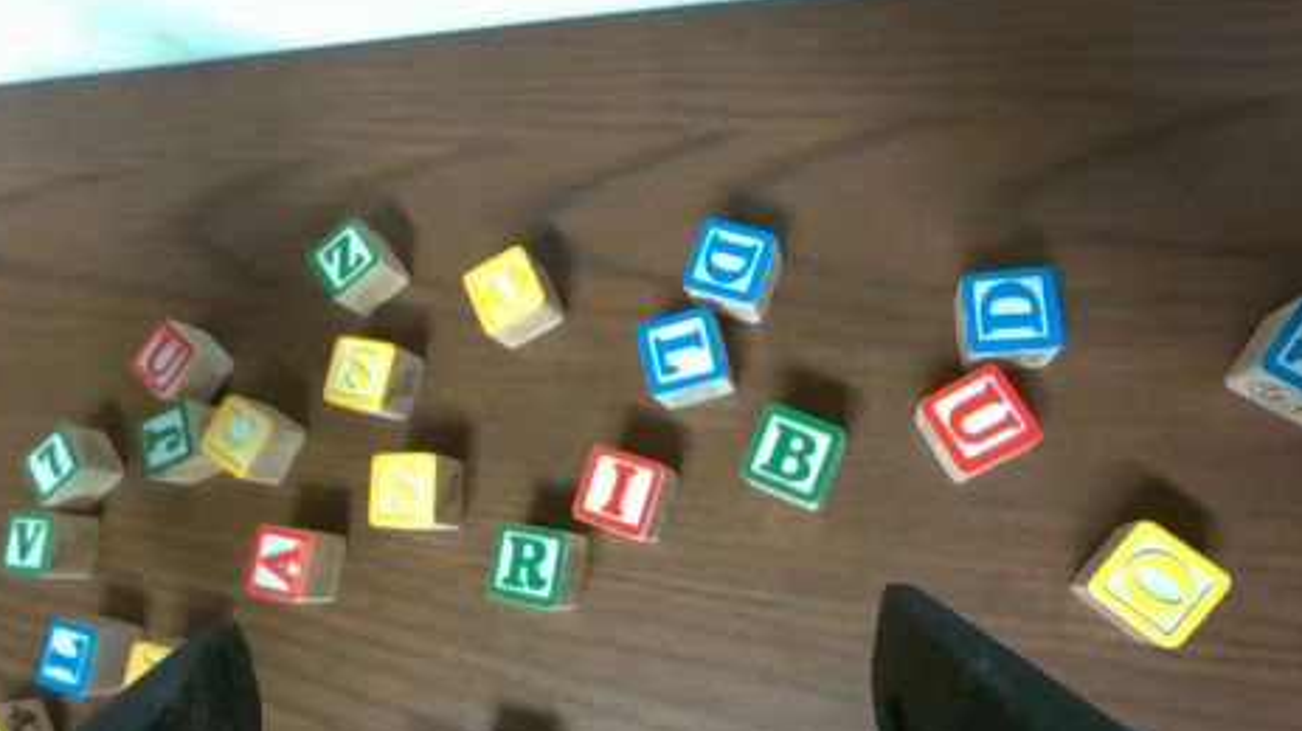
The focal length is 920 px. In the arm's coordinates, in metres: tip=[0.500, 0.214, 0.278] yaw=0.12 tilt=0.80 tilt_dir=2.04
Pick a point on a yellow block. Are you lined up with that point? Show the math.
Yellow block: at (1157, 583)
Spot straight below the gripper: (786, 657)
Offset right in the picture ≈ 0.120 m
Offset up in the picture ≈ 0.024 m
Picture right, in the arm's axes = (cos(yaw), sin(yaw)) = (cos(0.12), sin(0.12)) = (0.993, 0.120)
Picture up, in the arm's axes = (-sin(yaw), cos(yaw)) = (-0.120, 0.993)
Move = offset right * picture right + offset up * picture up = 0.120 * (0.993, 0.120) + 0.024 * (-0.120, 0.993) = (0.116, 0.038) m
Target = tip + move = (0.500, 0.214) + (0.116, 0.038) = (0.616, 0.252) m
Length of the move = sqrt(0.116^2 + 0.038^2) = 0.122 m
Lined up (within 0.02 m)? 0.122 >= 0.02, so no
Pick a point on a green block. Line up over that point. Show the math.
Green block: at (794, 448)
Spot straight below the gripper: (786, 657)
Offset right in the picture ≈ 0.012 m
Offset up in the picture ≈ 0.073 m
Picture right, in the arm's axes = (cos(yaw), sin(yaw)) = (cos(0.12), sin(0.12)) = (0.993, 0.120)
Picture up, in the arm's axes = (-sin(yaw), cos(yaw)) = (-0.120, 0.993)
Move = offset right * picture right + offset up * picture up = 0.012 * (0.993, 0.120) + 0.073 * (-0.120, 0.993) = (0.003, 0.074) m
Target = tip + move = (0.500, 0.214) + (0.003, 0.074) = (0.503, 0.288) m
Length of the move = sqrt(0.003^2 + 0.074^2) = 0.074 m
Lined up already (within 0.02 m)? 0.074 >= 0.02, so no
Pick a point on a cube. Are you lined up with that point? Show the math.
Cube: at (977, 423)
Spot straight below the gripper: (786, 657)
Offset right in the picture ≈ 0.074 m
Offset up in the picture ≈ 0.079 m
Picture right, in the arm's axes = (cos(yaw), sin(yaw)) = (cos(0.12), sin(0.12)) = (0.993, 0.120)
Picture up, in the arm's axes = (-sin(yaw), cos(yaw)) = (-0.120, 0.993)
Move = offset right * picture right + offset up * picture up = 0.074 * (0.993, 0.120) + 0.079 * (-0.120, 0.993) = (0.064, 0.087) m
Target = tip + move = (0.500, 0.214) + (0.064, 0.087) = (0.564, 0.301) m
Length of the move = sqrt(0.064^2 + 0.087^2) = 0.108 m
Lined up (within 0.02 m)? 0.108 >= 0.02, so no
